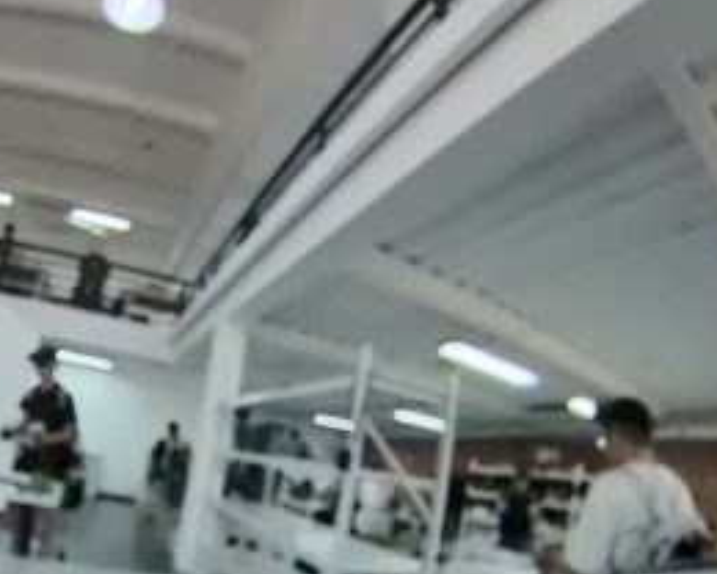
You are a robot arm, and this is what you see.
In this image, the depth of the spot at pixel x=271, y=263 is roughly 2.90 m.
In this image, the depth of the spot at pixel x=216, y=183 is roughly 6.14 m.
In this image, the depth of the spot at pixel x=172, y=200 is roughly 8.07 m.
